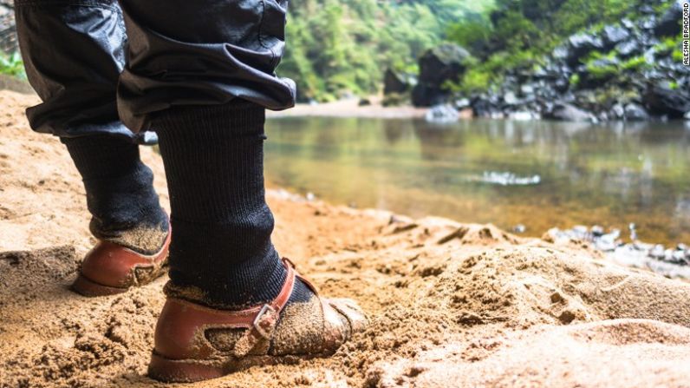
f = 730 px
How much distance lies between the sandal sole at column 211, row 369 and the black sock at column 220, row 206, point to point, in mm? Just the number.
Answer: 178
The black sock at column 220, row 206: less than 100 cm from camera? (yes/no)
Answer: Yes
